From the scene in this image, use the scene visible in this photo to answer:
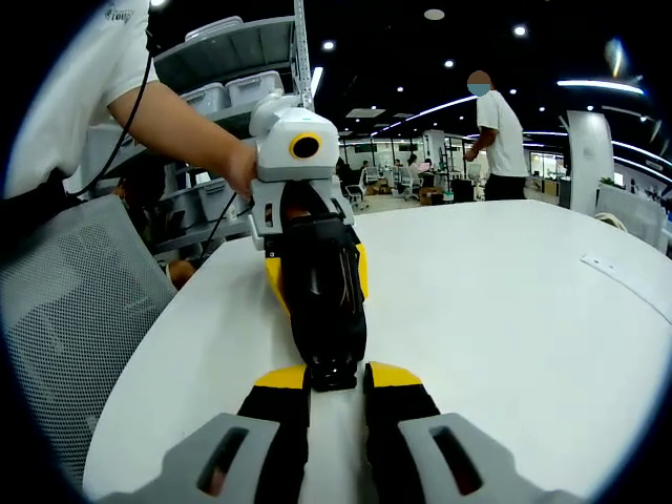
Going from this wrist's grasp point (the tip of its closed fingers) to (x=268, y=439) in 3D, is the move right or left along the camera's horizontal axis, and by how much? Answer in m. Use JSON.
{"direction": "left", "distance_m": 0.025}

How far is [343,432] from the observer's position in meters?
0.086

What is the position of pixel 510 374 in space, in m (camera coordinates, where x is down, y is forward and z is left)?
(0.070, 0.092, -0.105)

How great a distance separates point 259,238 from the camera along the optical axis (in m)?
0.180

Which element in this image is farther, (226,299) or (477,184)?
(477,184)

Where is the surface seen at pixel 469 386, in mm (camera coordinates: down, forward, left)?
(72, 95, -75)

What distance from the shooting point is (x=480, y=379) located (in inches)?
3.84

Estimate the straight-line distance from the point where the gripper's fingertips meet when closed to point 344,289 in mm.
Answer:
47

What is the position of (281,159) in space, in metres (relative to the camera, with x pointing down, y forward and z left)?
(-0.087, 0.172, 0.049)

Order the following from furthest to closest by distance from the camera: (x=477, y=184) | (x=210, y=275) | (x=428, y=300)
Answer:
1. (x=477, y=184)
2. (x=210, y=275)
3. (x=428, y=300)

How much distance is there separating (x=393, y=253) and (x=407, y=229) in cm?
11.9

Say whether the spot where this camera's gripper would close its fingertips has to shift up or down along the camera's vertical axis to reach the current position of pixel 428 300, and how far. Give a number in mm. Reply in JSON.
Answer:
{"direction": "up", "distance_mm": 26}

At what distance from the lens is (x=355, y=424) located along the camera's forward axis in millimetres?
90

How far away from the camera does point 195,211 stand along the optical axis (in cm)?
112.5

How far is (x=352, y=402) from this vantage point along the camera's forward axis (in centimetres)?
10.3

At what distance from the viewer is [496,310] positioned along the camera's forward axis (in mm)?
150

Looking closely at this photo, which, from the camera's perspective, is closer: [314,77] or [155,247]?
[155,247]

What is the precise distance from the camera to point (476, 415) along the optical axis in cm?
7.7

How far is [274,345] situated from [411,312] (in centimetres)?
11.1

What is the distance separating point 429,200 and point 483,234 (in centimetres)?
412.2

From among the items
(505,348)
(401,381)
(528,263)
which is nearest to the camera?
(401,381)

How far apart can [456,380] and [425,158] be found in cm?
584.8

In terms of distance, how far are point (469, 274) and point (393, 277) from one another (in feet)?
0.285

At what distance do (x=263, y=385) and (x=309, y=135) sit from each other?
0.175m

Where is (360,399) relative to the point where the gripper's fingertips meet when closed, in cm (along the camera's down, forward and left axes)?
(1.5, -2.1, -0.8)

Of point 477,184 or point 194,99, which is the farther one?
point 477,184

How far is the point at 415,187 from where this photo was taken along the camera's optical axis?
15.250ft
